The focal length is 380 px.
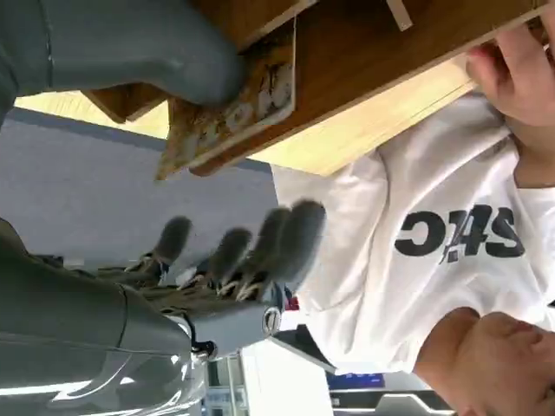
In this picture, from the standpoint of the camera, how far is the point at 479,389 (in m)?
0.47

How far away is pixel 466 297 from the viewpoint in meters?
0.53

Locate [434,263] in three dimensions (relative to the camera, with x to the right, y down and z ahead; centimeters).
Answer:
(20.1, 7.1, 50.0)

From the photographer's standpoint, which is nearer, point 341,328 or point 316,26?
point 316,26

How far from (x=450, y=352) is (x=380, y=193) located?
224 millimetres

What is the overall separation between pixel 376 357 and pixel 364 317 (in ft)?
0.21

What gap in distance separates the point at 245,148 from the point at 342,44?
0.05m

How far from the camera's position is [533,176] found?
57.3 cm

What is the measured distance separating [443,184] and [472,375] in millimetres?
243

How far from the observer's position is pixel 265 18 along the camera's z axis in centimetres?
11.2

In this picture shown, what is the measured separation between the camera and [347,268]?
0.48m

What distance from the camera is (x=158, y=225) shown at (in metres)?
2.55

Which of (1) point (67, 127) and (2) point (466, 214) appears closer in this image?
(2) point (466, 214)

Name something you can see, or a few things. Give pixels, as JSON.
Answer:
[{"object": "card", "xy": [226, 113]}]

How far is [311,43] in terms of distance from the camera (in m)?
0.14

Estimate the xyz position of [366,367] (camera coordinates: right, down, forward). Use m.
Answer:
(0.114, 0.206, 0.493)

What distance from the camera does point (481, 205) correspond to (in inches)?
21.72
